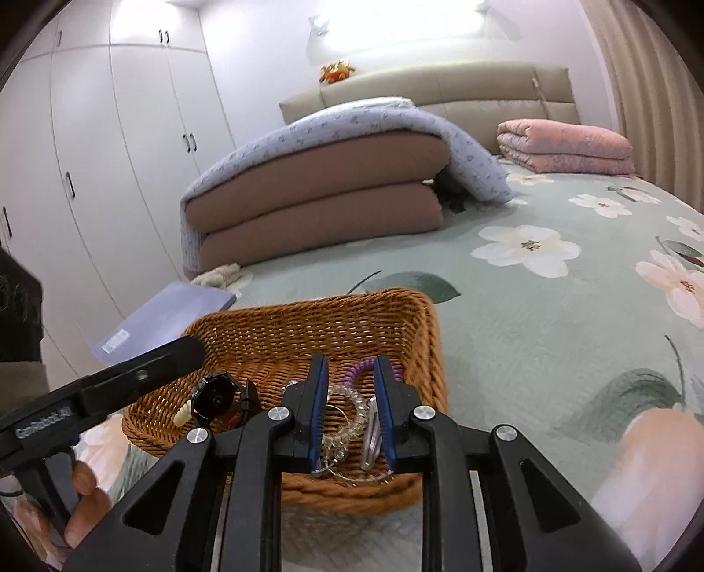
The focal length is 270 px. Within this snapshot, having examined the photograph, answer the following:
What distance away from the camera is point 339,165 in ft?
1.590

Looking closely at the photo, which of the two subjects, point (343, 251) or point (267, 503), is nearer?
point (267, 503)

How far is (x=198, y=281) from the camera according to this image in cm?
50.0

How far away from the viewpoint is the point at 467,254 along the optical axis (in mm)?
390

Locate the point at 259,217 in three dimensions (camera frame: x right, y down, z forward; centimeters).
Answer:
(-20.3, -16.9, 56.0)

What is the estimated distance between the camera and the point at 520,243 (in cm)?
37.5

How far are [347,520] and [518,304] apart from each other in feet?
0.891

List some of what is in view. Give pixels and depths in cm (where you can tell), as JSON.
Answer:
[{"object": "pink blanket", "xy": [568, 145]}, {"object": "lilac book", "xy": [167, 313], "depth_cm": 40.7}, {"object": "black watch", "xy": [216, 396], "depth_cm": 20.1}, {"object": "purple coil bracelet", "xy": [357, 371]}, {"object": "brown wicker basket", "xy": [423, 317], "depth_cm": 19.8}]

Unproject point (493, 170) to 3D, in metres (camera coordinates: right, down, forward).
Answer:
(0.302, -0.258, 0.471)

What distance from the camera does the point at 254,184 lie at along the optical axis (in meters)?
0.515

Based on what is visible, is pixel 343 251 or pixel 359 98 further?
pixel 359 98

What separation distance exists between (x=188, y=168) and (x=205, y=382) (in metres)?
1.566

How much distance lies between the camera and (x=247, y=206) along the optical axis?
53.9 cm

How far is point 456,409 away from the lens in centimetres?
18.9

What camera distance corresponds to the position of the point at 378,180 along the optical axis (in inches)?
19.54

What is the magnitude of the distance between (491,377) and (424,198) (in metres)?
0.390

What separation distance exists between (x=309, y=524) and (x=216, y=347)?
0.236 metres

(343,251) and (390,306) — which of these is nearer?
(390,306)
